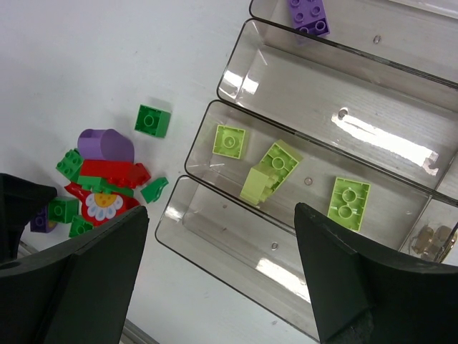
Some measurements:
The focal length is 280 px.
If the green brick near (351, 193) and the purple round lego near (97, 145) swapped places, which way would the green brick near (351, 193) have to move across the image, left or right?

left

From the camera's view, if the gripper moved a little leftward, would the space between it and the green brick near (351, 193) get larger or smaller?

larger

To tow the purple round lego near (97, 145) toward the nearer side edge of the picture, do you pull it right?

no

